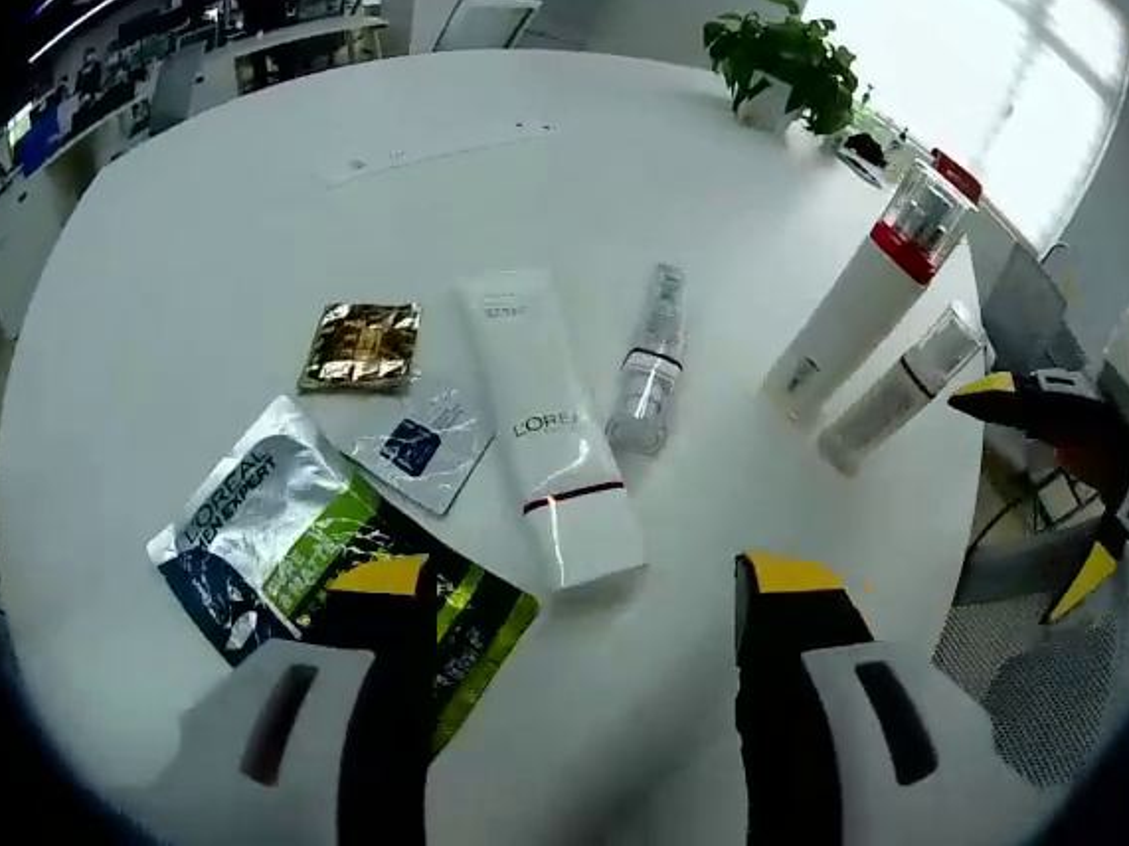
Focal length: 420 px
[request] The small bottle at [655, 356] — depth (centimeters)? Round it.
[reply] 21 centimeters
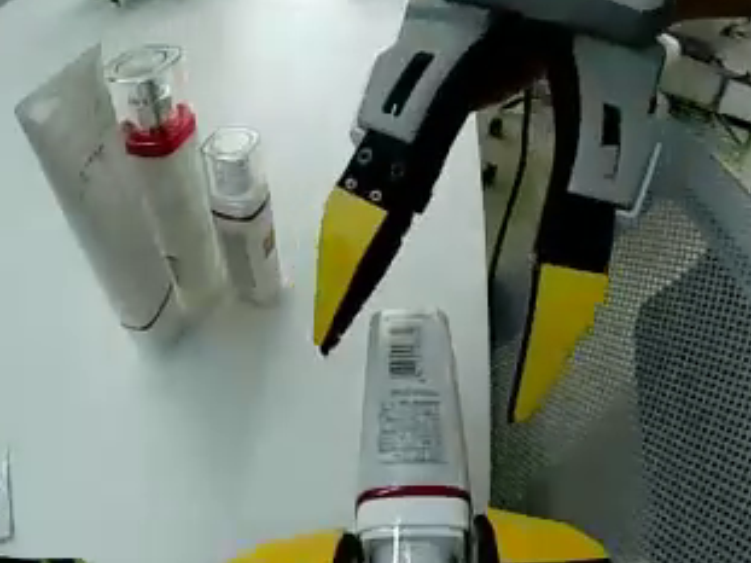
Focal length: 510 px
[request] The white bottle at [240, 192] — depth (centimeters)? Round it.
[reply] 26 centimeters
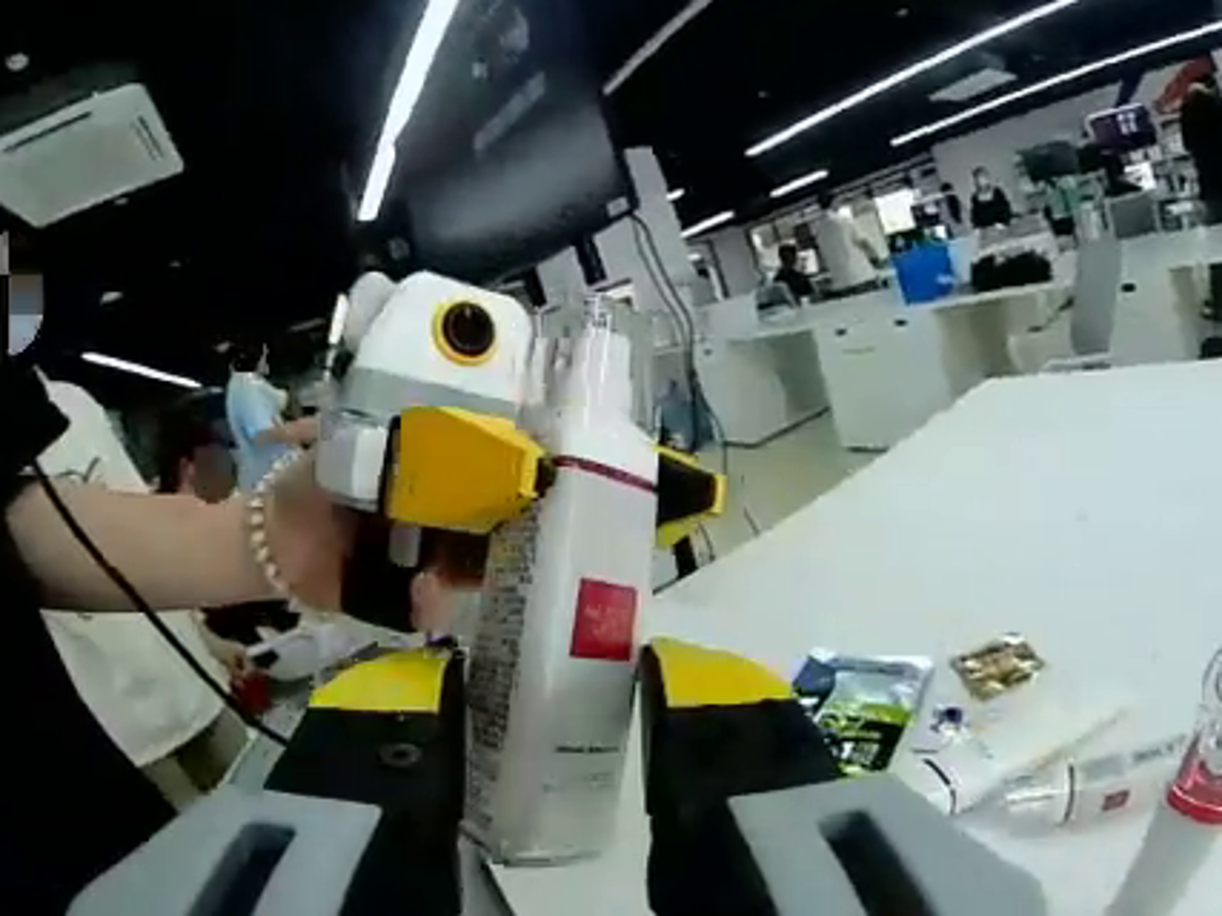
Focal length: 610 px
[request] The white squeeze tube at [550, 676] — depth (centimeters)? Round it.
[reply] 9 centimeters
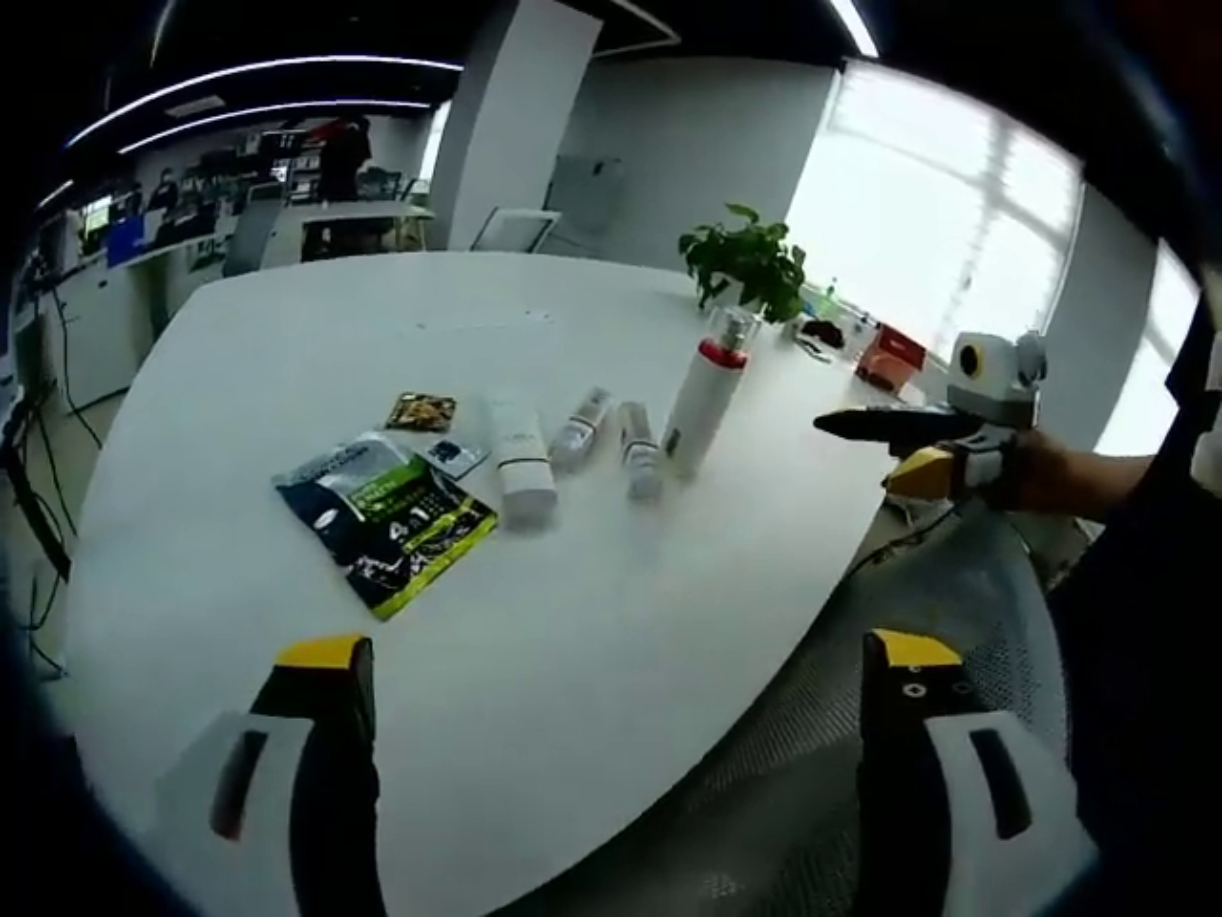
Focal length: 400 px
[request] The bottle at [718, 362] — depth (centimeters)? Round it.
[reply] 33 centimeters
